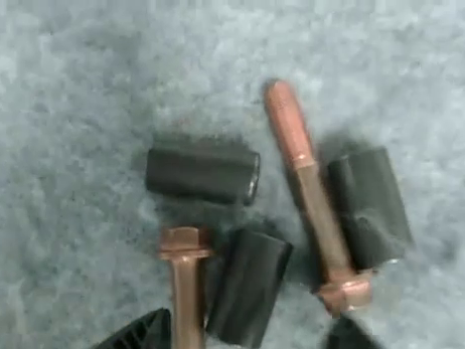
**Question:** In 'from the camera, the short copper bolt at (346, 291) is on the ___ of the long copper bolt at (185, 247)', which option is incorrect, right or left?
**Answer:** left

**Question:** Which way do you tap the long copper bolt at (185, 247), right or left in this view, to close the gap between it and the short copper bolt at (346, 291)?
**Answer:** right

